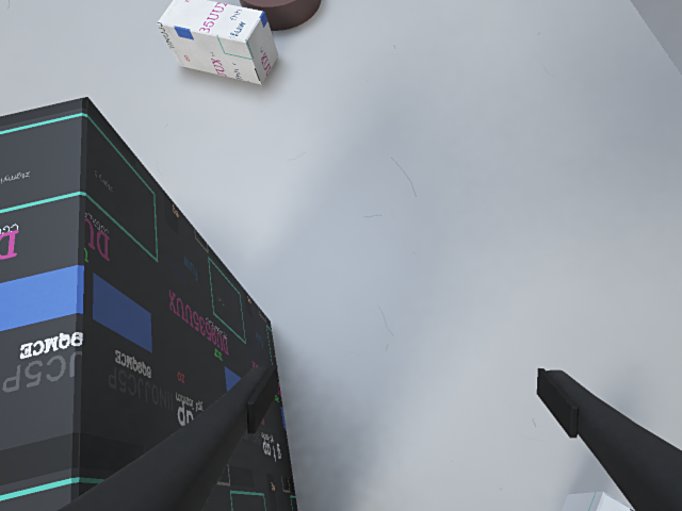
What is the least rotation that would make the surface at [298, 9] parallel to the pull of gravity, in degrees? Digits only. 0
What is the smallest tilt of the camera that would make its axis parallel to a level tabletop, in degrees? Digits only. 63
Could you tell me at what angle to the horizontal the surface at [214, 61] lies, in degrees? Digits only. 90
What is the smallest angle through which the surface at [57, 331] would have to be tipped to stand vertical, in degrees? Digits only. 90
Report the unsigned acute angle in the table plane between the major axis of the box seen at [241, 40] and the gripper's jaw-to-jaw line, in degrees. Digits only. 19
